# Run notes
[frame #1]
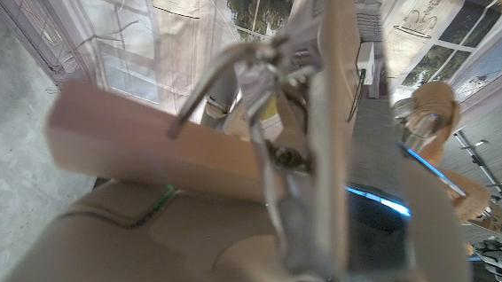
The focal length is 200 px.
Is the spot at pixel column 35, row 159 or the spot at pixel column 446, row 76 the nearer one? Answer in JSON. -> {"answer": "spot at pixel column 446, row 76"}
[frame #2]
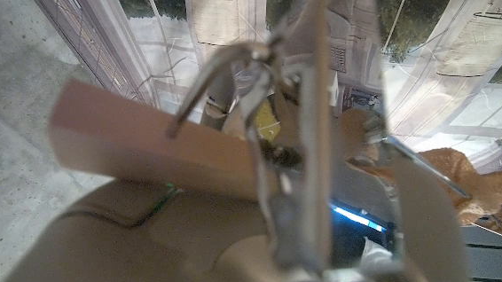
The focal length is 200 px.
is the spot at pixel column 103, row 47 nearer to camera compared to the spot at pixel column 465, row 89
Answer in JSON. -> {"answer": false}
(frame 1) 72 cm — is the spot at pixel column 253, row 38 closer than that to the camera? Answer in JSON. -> {"answer": true}
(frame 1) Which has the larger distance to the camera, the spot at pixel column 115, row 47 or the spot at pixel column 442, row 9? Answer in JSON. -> {"answer": "spot at pixel column 115, row 47"}
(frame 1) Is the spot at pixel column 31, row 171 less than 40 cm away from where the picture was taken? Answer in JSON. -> {"answer": false}
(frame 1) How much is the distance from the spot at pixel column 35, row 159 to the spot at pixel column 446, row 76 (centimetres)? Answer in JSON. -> {"answer_cm": 149.3}
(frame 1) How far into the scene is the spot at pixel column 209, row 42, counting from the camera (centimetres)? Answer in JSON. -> {"answer_cm": 53.9}
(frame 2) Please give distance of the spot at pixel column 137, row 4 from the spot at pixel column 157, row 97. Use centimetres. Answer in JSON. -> {"answer_cm": 26.4}
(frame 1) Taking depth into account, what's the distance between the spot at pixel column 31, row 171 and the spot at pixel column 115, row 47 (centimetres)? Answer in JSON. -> {"answer_cm": 63.3}
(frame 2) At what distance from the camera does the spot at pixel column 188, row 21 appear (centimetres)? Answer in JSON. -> {"answer_cm": 50.2}
